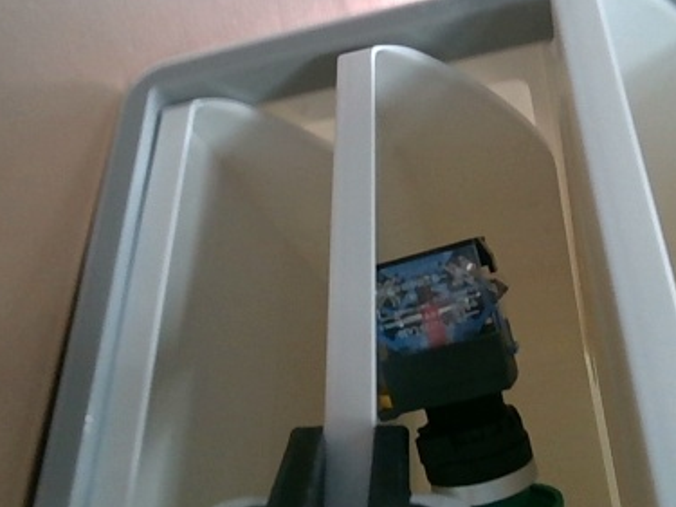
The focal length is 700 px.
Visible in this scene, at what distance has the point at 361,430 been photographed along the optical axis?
157 mm

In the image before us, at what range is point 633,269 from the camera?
0.458 ft

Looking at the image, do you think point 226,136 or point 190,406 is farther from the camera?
point 226,136

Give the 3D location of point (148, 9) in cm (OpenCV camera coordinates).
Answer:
(-7.2, -9.3, 26.6)

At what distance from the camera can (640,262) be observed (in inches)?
5.50

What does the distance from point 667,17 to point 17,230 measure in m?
0.193

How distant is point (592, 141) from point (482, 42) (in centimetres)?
7.5

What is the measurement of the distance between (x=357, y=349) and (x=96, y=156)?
114 mm

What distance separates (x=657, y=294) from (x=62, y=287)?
157 millimetres

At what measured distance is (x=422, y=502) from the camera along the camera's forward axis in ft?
0.462

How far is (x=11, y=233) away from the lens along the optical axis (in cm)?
18.7

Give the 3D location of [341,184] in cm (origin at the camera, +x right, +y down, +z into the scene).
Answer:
(0.1, -1.9, 19.1)

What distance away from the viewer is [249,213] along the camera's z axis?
0.872ft

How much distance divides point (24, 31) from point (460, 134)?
13.7 centimetres

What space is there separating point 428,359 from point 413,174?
0.087m

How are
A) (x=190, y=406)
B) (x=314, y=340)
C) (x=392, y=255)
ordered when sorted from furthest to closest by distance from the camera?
1. (x=314, y=340)
2. (x=392, y=255)
3. (x=190, y=406)

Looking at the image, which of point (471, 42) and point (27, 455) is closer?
point (27, 455)

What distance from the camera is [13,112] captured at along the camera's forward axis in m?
0.193

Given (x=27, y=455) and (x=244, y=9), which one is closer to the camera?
(x=27, y=455)

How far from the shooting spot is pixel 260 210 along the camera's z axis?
275 millimetres

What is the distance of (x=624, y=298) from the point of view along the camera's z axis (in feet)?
0.452

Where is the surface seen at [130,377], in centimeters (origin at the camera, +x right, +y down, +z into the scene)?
(-5.5, 3.3, 19.5)

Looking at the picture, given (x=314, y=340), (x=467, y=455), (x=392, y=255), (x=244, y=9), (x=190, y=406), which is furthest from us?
(x=244, y=9)
